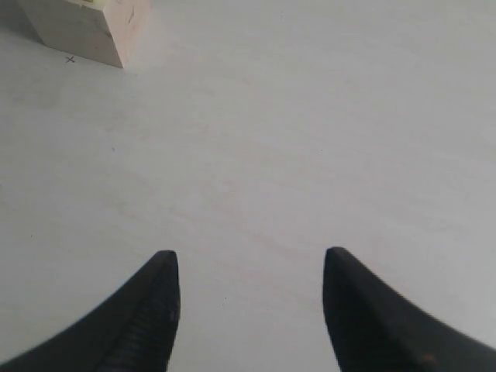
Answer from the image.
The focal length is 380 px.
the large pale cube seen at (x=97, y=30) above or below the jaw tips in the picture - above
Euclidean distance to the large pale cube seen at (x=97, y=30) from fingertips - 29.2 cm
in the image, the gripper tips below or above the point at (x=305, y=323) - above
